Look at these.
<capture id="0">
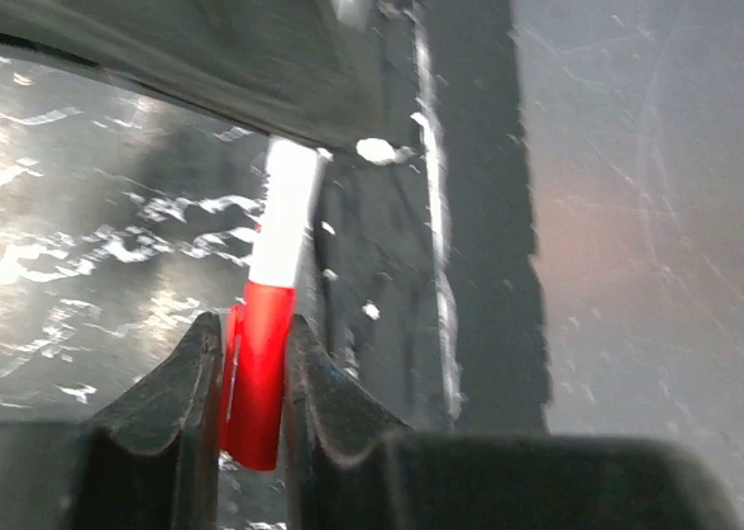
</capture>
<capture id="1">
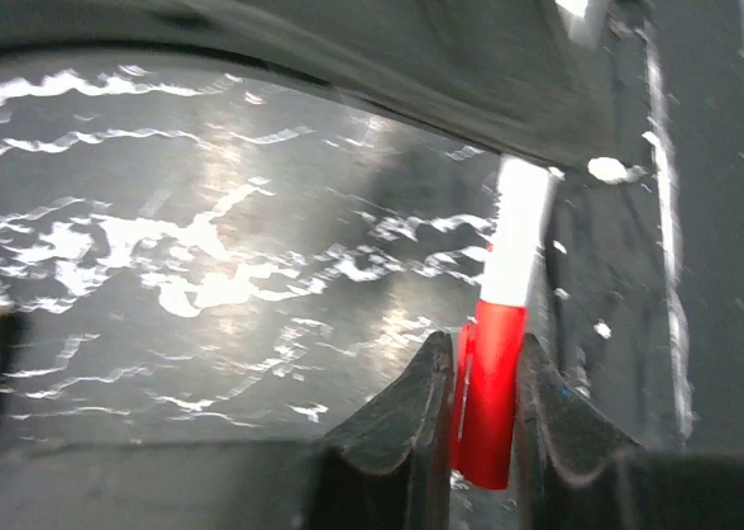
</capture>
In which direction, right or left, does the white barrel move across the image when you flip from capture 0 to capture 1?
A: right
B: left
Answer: A
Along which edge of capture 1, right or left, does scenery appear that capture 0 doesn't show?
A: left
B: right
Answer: A
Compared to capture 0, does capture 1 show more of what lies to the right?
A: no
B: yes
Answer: A
